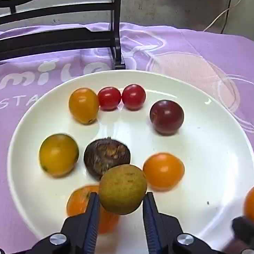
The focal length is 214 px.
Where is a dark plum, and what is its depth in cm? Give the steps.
Location: (166, 117)
Edge pixels: (166, 99), (166, 136)
Span in pixels = 136 − 99 = 37 px
True span ≈ 4.1 cm
Distance from the camera = focal length × true span ÷ span in pixels = 214 × 4.1 ÷ 37 = 23.7 cm
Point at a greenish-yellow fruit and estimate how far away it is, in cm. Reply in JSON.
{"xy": [123, 189], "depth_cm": 11.1}
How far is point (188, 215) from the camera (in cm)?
18.6
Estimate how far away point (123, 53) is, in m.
0.38
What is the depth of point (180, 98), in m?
0.28
